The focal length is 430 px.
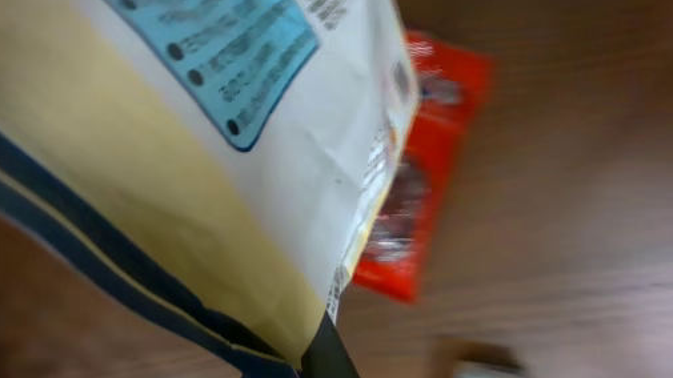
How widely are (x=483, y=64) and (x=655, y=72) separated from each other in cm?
11.0

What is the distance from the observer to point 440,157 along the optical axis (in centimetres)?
27.6

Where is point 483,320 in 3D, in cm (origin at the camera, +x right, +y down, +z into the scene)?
(10.2, 9.2, 31.5)

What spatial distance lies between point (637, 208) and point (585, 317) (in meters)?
0.082

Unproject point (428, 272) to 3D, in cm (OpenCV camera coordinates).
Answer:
(6.3, 5.8, 30.9)

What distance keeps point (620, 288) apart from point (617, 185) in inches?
2.82

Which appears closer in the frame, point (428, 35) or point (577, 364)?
point (428, 35)

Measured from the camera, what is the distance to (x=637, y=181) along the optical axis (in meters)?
0.301

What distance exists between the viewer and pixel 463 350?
31.9 centimetres

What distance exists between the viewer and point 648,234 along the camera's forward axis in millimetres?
307

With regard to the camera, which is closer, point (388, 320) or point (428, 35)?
point (428, 35)

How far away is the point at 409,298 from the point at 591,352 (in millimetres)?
134

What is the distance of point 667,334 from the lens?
31.8 centimetres

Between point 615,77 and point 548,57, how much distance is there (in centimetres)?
4.5

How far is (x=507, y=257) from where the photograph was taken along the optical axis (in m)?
0.308

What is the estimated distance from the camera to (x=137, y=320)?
313 millimetres

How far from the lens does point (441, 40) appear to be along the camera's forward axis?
285 millimetres

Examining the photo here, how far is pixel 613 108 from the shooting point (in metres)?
0.294

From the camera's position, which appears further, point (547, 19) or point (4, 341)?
point (4, 341)

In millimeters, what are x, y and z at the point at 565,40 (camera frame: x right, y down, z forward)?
(148, -97, 287)

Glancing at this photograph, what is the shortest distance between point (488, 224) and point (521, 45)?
120 millimetres
